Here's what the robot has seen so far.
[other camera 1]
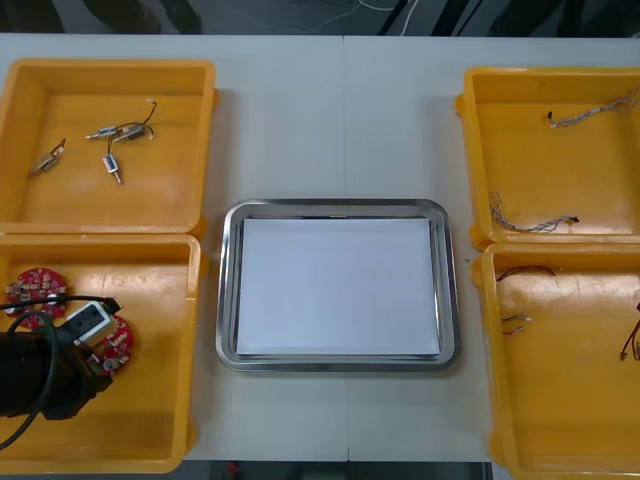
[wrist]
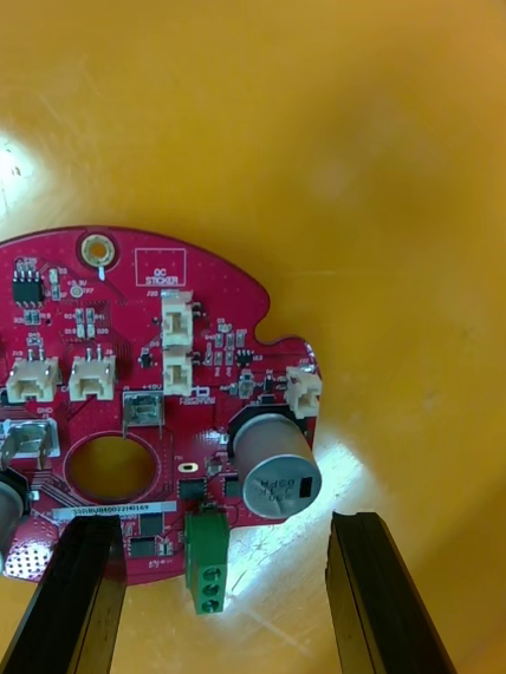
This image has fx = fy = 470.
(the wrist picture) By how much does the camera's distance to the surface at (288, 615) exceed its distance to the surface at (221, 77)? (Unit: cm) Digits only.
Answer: 4.1
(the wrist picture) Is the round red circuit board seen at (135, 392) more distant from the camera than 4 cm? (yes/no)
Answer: Yes
